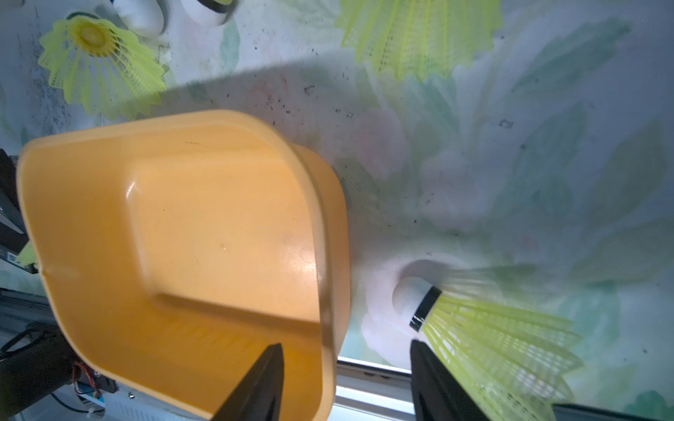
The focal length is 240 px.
* **farther item, the surface at x=372, y=75 vs the surface at x=88, y=309:** The surface at x=88, y=309.
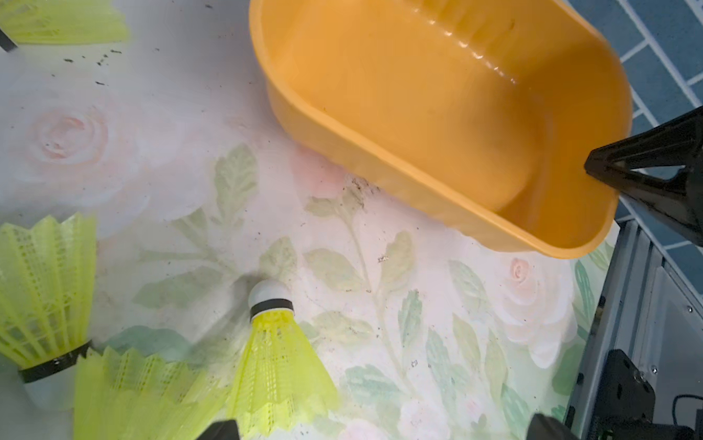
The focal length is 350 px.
* **farther item, the surface at x=696, y=239 vs the surface at x=558, y=155:** The surface at x=558, y=155.
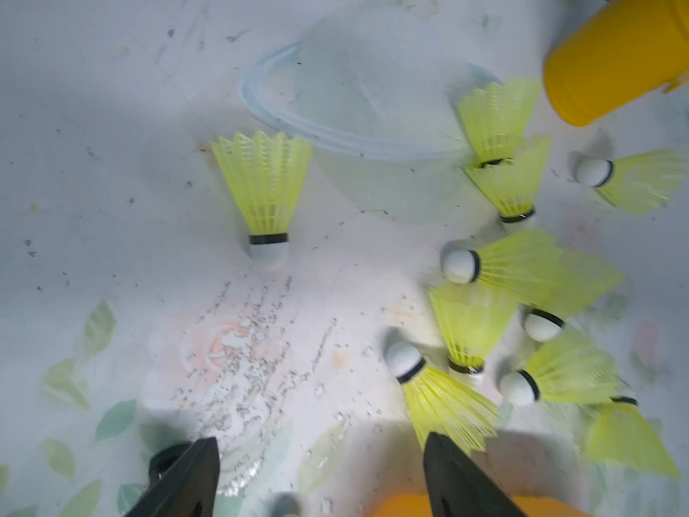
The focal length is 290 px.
* **farther item, the surface at x=504, y=67 vs the surface at x=178, y=73:** The surface at x=504, y=67.
